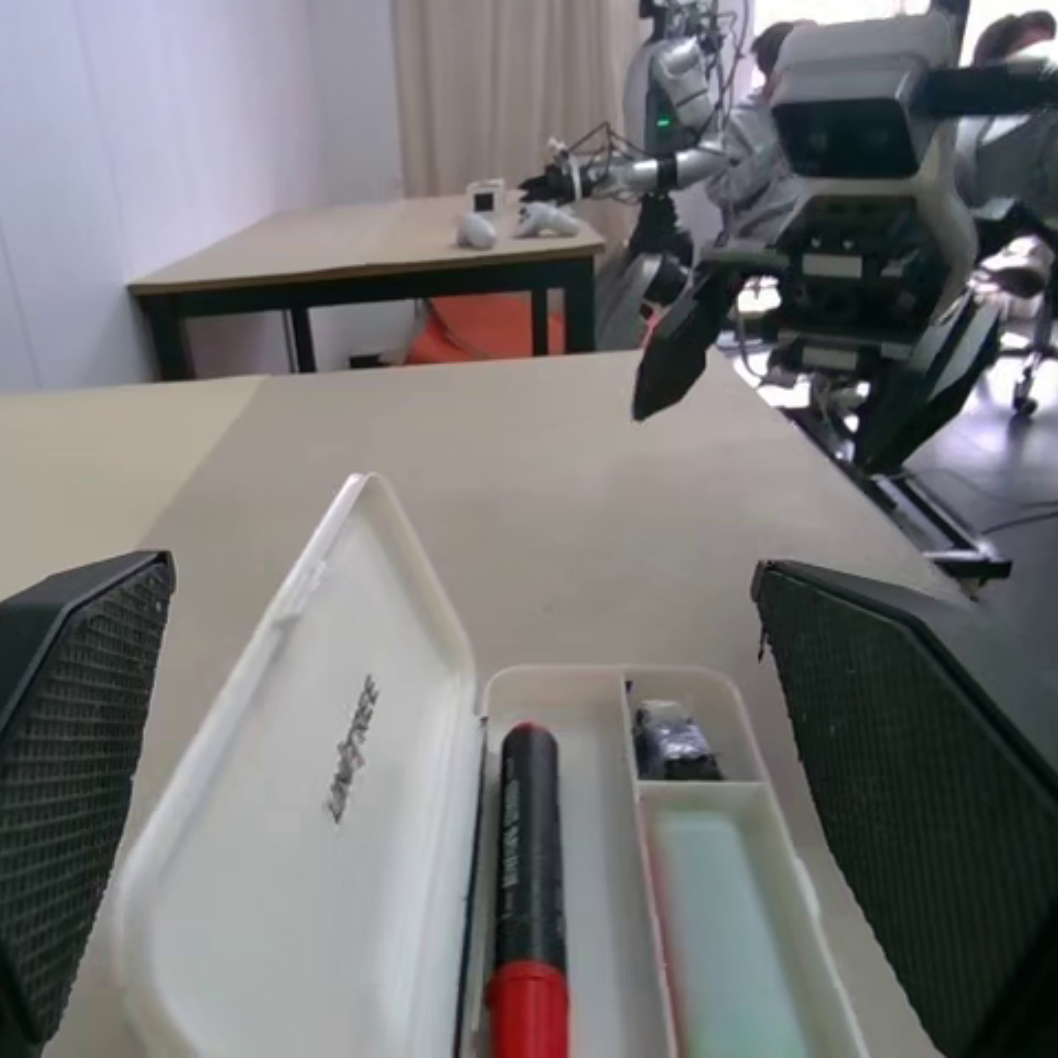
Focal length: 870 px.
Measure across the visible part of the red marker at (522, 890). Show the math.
Physical size ~ 1.7 cm
Opposite edges: (497, 890), (560, 890)
Apparent size = 560 - 497 = 63 px
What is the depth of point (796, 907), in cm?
21.6
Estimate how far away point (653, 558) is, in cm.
41.4
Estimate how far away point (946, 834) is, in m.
0.067
